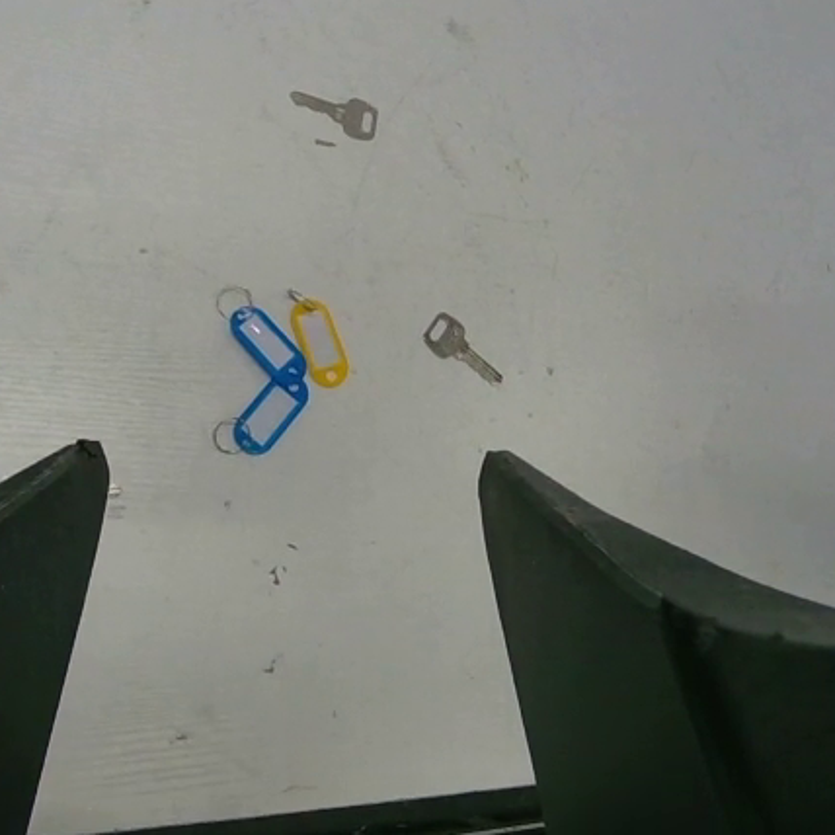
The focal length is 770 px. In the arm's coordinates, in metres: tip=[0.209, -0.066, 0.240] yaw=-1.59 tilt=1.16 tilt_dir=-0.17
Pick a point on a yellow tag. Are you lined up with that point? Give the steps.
Yellow tag: at (315, 332)
Spot straight below the gripper: (151, 522)
Error right in the picture ≈ 0.079 m
Error up in the picture ≈ 0.101 m
Picture right, in the arm's axes = (cos(yaw), sin(yaw)) = (cos(-1.59), sin(-1.59)) = (-0.019, -1.000)
Picture up, in the arm's axes = (-sin(yaw), cos(yaw)) = (1.000, -0.019)
Move = error right × picture right + error up × picture up = 0.079 × (-0.019, -1.000) + 0.101 × (1.000, -0.019) = (0.099, -0.081) m
Target = tip + move = (0.209, -0.066) + (0.099, -0.081) = (0.308, -0.147) m
Length of the move = √(0.099² + (-0.081)²) = 0.128 m
Lined up (within 0.02 m)? 0.128 ≥ 0.02, so no
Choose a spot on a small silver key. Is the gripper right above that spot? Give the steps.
Small silver key: at (445, 336)
Spot straight below the gripper: (151, 522)
Error right in the picture ≈ 0.156 m
Error up in the picture ≈ 0.106 m
Picture right, in the arm's axes = (cos(yaw), sin(yaw)) = (cos(-1.59), sin(-1.59)) = (-0.019, -1.000)
Picture up, in the arm's axes = (-sin(yaw), cos(yaw)) = (1.000, -0.019)
Move = error right × picture right + error up × picture up = 0.156 × (-0.019, -1.000) + 0.106 × (1.000, -0.019) = (0.103, -0.158) m
Target = tip + move = (0.209, -0.066) + (0.103, -0.158) = (0.312, -0.224) m
Length of the move = √(0.103² + (-0.158)²) = 0.189 m
Lined up (within 0.02 m)? 0.189 ≥ 0.02, so no
